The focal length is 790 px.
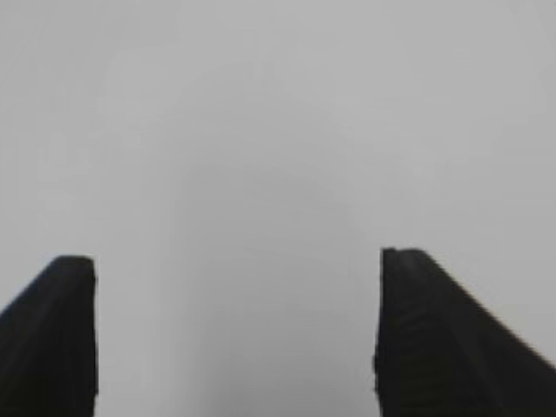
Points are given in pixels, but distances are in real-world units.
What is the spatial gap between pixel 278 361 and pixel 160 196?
107 millimetres

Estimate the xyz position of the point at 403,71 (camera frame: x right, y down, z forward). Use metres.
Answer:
(0.073, -0.079, 0.459)

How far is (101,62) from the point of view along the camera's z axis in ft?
1.516

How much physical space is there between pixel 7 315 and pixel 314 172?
0.331m

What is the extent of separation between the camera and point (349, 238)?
40.2 centimetres

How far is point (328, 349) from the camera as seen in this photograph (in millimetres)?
372

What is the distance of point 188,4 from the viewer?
1.600 ft

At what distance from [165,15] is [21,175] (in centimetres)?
13.8

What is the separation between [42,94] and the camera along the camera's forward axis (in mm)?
448

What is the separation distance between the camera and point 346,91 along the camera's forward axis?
45.2 cm

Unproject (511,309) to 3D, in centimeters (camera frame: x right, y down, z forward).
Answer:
(10.9, 4.7, 38.2)

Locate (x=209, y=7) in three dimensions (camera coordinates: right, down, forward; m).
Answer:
(-0.043, -0.126, 0.486)

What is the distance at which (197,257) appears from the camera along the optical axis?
39.5cm

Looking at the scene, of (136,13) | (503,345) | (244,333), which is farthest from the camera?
(136,13)

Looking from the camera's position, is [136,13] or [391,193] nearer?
[391,193]

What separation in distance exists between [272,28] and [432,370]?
403 mm

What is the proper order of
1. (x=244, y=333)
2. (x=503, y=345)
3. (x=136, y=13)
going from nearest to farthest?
(x=503, y=345) → (x=244, y=333) → (x=136, y=13)

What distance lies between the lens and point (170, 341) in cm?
37.3

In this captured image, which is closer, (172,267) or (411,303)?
(411,303)

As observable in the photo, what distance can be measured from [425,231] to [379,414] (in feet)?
0.312

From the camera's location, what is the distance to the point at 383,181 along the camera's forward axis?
419 mm

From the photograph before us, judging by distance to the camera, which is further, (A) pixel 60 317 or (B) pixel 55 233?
(B) pixel 55 233

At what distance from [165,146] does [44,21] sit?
12.5 cm
